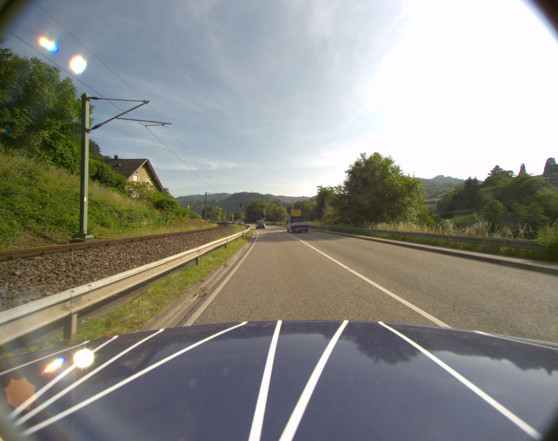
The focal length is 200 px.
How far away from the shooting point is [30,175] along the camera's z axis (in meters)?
11.9

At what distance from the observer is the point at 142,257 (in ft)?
22.0

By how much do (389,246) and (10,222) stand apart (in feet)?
61.9

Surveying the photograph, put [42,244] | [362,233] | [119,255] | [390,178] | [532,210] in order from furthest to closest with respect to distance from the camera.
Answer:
[532,210] → [390,178] → [362,233] → [42,244] → [119,255]

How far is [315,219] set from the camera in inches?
1830

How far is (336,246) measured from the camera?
12.2 meters

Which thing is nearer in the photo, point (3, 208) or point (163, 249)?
point (163, 249)

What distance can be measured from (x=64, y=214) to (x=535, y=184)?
117865mm

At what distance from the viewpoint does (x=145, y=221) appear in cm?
2226

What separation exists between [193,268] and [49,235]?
980 cm

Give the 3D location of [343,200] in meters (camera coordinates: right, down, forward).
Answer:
(8.89, -3.14, 27.28)

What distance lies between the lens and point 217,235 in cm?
1720

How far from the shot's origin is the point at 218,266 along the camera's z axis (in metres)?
7.02

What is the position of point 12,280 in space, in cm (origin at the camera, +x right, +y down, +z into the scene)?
(-483, 105, 354)

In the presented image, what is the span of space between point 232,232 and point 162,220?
945 centimetres

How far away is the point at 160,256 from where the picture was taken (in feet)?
24.2

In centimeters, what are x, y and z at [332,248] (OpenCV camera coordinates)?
(316, 154, 1176)

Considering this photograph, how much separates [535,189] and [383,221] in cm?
9107

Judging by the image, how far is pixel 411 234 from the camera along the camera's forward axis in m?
12.1

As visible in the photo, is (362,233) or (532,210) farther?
(532,210)

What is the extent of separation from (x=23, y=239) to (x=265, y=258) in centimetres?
1094

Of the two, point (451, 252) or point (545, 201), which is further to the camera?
point (545, 201)

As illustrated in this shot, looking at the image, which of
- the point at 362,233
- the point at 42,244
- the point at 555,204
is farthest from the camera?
the point at 555,204
